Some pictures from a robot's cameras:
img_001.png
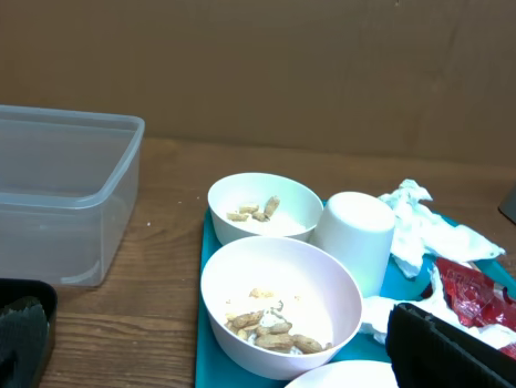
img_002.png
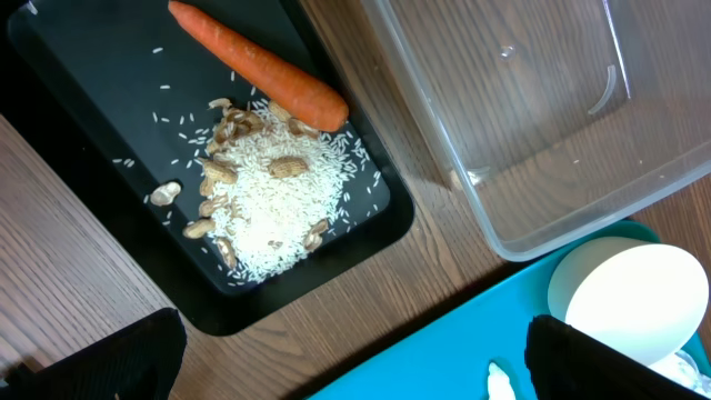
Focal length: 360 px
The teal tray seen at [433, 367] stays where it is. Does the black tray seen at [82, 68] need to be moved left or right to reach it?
right
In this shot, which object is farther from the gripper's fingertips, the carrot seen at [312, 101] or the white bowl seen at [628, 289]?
the white bowl
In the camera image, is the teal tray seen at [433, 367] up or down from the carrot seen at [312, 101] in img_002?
down
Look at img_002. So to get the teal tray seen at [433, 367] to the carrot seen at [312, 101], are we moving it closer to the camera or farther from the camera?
closer
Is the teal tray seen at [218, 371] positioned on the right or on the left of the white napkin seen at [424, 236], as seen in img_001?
left
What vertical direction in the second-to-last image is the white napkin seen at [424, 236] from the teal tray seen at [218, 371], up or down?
up
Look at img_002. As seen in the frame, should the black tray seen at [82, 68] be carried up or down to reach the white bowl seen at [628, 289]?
down
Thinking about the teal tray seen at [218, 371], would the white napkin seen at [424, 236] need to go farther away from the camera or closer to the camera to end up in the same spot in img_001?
closer
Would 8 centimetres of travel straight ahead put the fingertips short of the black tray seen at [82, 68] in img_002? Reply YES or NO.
YES
